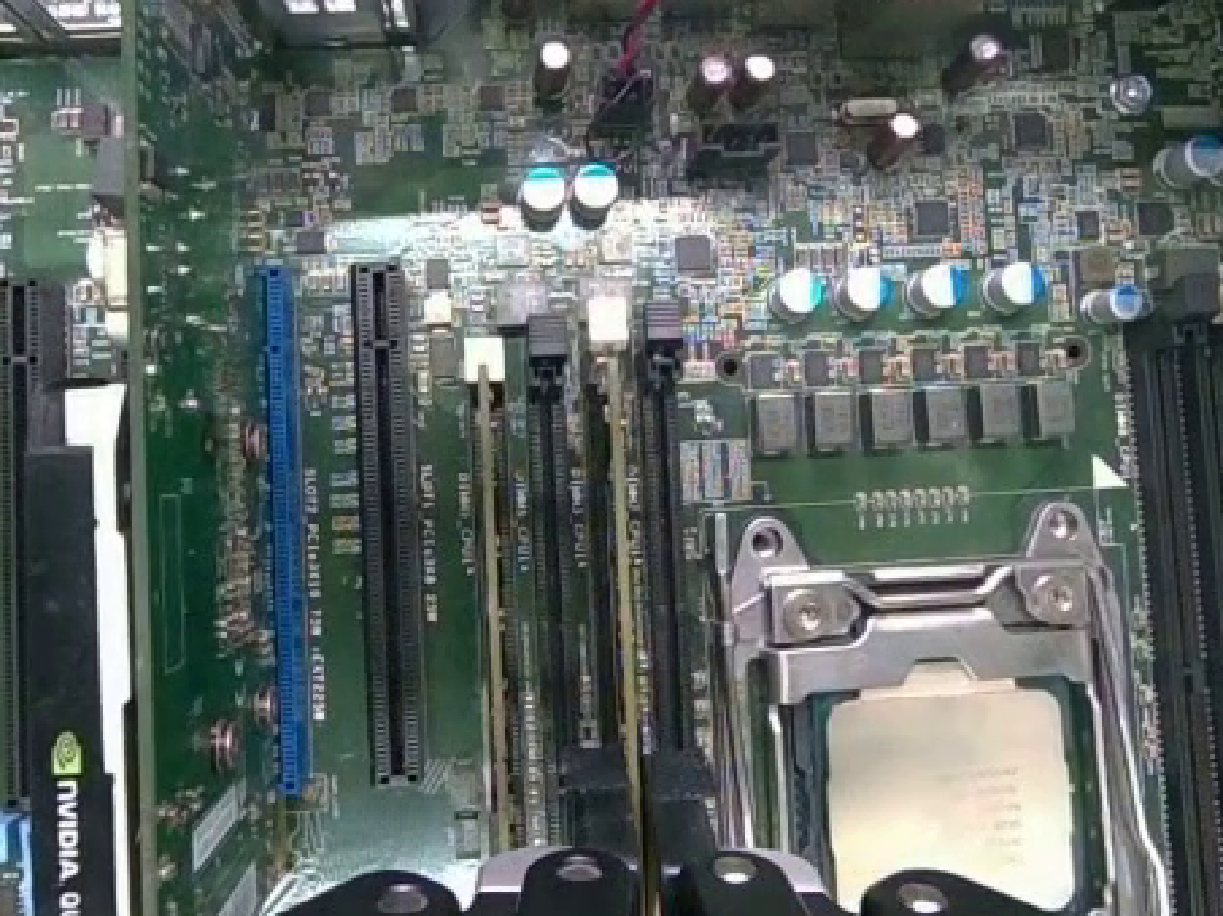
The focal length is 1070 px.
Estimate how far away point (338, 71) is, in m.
0.198
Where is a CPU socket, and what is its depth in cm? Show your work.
Pixel: (938, 763)
Edge pixels: (718, 745), (1131, 725)
Apparent size = sqrt((1131 - 718)^2 + (745 - 725)^2) = 413 px
True size: about 7.5 cm
Depth = focal length * true size / apparent size = 1070 * 7.5 / 413 = 19.4 cm
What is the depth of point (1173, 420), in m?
0.198
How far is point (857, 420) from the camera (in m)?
0.197
